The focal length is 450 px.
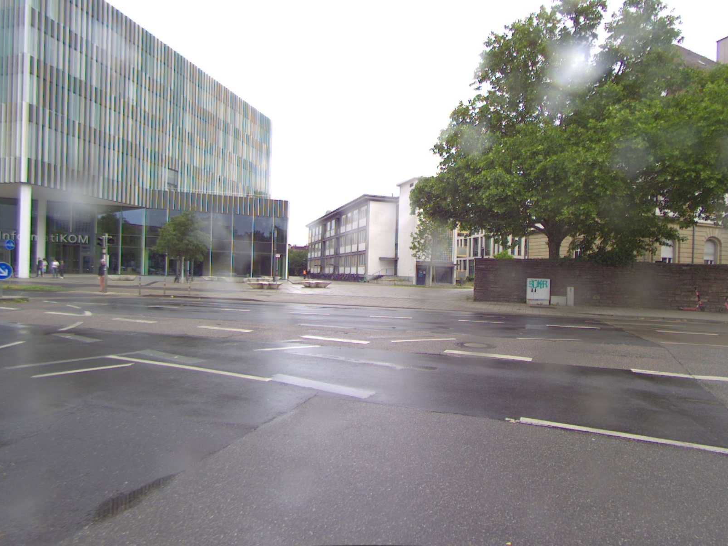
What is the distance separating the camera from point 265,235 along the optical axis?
58.1 meters

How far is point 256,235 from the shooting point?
190 ft

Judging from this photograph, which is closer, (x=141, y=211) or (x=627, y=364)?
(x=627, y=364)

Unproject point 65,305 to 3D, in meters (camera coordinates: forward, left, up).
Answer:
(12.86, 8.50, -0.91)

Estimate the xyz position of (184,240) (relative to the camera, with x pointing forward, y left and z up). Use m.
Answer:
(36.08, 14.39, 2.48)

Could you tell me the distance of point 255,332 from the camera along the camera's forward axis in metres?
8.97

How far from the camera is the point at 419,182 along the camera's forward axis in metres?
27.3

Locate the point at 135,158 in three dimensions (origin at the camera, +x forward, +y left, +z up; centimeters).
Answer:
(5188, 2620, 1268)

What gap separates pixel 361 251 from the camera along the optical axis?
203 ft

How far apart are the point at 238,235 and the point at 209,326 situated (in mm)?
49642

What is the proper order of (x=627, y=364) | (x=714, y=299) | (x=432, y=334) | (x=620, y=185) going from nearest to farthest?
1. (x=627, y=364)
2. (x=432, y=334)
3. (x=620, y=185)
4. (x=714, y=299)

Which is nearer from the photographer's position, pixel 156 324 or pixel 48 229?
pixel 156 324

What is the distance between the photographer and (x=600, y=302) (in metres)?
22.6

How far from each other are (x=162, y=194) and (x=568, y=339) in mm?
54499

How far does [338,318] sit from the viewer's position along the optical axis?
37.1 feet

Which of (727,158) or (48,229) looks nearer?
(727,158)

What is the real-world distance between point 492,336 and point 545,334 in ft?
4.50

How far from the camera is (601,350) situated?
25.9 ft

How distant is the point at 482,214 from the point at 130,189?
41378mm

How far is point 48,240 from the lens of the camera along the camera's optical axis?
5175 cm

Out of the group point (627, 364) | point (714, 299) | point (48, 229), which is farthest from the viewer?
point (48, 229)

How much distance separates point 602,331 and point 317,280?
25657mm

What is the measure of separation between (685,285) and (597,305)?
5.32 metres
